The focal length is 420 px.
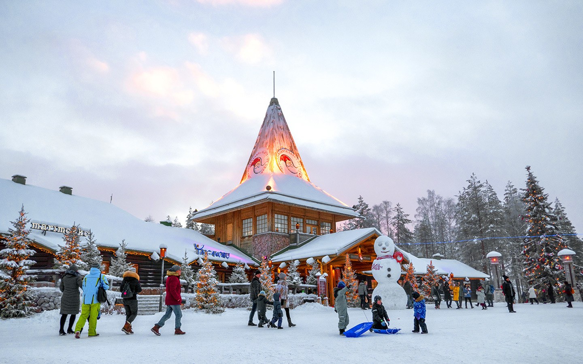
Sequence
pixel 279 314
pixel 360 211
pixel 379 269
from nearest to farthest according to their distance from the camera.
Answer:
pixel 279 314, pixel 379 269, pixel 360 211

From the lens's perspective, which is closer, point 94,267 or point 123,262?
point 94,267

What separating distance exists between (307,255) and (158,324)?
15.6 metres

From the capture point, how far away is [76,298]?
31.0 ft

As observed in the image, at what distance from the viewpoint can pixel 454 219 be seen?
188 ft

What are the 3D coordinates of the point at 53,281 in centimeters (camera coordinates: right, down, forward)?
(-897, 375, 1589)

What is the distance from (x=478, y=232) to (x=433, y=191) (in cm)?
1437

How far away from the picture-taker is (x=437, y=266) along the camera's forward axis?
3941 centimetres

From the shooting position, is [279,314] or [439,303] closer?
[279,314]

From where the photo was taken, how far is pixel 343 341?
8.47m

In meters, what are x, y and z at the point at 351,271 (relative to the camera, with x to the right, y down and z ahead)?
(3.29, 4.91, 23.09)

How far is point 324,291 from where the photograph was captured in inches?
913

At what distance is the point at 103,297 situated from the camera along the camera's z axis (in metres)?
9.22

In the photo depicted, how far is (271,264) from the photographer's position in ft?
85.1

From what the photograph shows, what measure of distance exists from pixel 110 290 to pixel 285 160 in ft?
63.1

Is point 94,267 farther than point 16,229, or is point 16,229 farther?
point 16,229

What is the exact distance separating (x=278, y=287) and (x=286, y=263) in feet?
48.2

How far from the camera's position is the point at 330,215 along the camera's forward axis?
108ft

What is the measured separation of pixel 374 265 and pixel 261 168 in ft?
52.0

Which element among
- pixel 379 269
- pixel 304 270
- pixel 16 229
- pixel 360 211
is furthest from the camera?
pixel 360 211

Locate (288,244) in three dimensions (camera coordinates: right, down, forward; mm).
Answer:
(-241, 4379, 29516)

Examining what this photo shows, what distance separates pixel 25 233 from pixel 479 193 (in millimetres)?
50429

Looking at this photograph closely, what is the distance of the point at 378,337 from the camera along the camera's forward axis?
9117 millimetres
